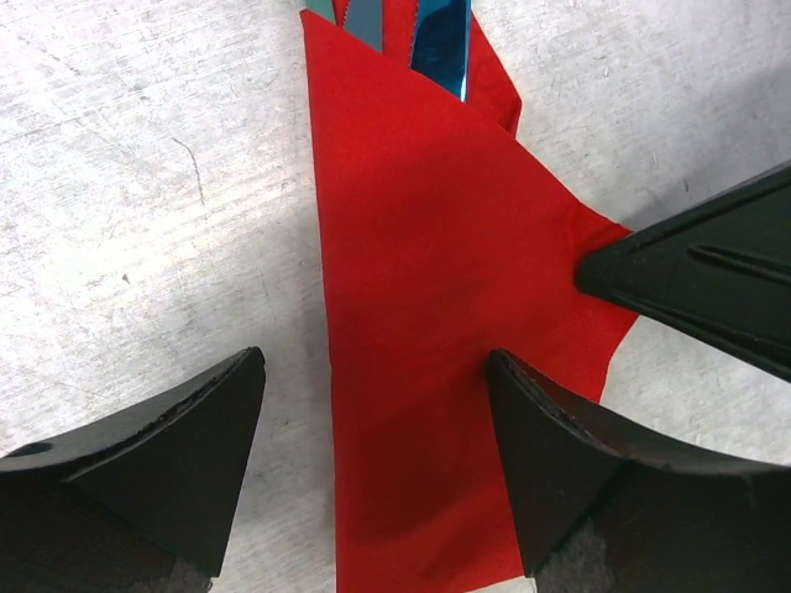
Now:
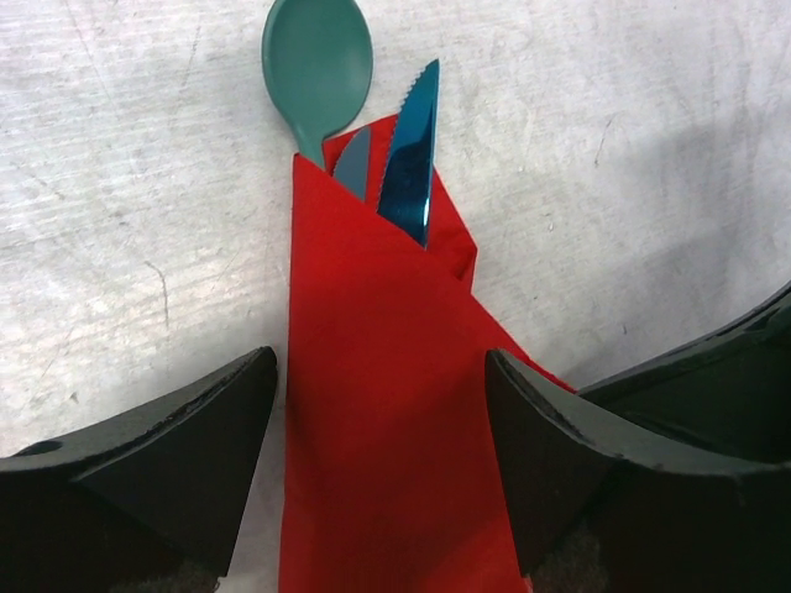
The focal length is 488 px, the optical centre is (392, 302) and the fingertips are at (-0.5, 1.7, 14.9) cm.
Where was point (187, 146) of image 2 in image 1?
[197, 4]
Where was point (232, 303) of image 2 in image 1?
[265, 176]
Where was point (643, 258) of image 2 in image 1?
[713, 103]
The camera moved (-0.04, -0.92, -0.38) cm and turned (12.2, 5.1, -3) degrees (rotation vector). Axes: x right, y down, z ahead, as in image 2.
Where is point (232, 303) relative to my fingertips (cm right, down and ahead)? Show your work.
Match in image 1: (265, 176)
Lens distortion: small
Without the rotation = (265, 176) rotated by (-12.2, -5.1, 3) degrees = (226, 273)
Parallax in y = 273 - 303 = -30 px
Pixels from centre = 273 - 302 = -29 px
Depth = (focal length * move down - pixels from centre * move ahead) / parallax = (488 * (-0.92) - (-29) * (-0.38)) / (-30) = (-448.96 - 11.02) / (-30) = -459.98 / (-30) = 15.3 cm
Right of the camera = (x - centre x) * depth / focal length = (232 - 392) * 15.3 / 488 = -5.0 cm
Down from the camera = (y - centre y) * depth / focal length = (303 - 302) * 15.3 / 488 = 0.0 cm
From the fingertips = (right, down, depth) - fingertips = (-5.0, 0.0, 15.3) - (-0.5, 1.7, 14.9) = (-4.5, -1.7, 0.4) cm
Between the fingers? maybe
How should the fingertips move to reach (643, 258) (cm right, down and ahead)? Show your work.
Match in image 1: (713, 103)
Lens distortion: small, but the parallax is too slight for a reliable depth
Estimated depth ~ 20.1 cm
Right of the camera = (x - centre x) * depth / focal length = (643 - 392) * 20.1 / 488 = 10.3 cm
Down from the camera = (y - centre y) * depth / focal length = (258 - 302) * 20.1 / 488 = -1.8 cm
From the fingertips = (right, down, depth) - fingertips = (10.3, -1.8, 20.1) - (-0.5, 1.7, 14.9) = (10.8, -3.5, 5.2) cm
Between the fingers? no
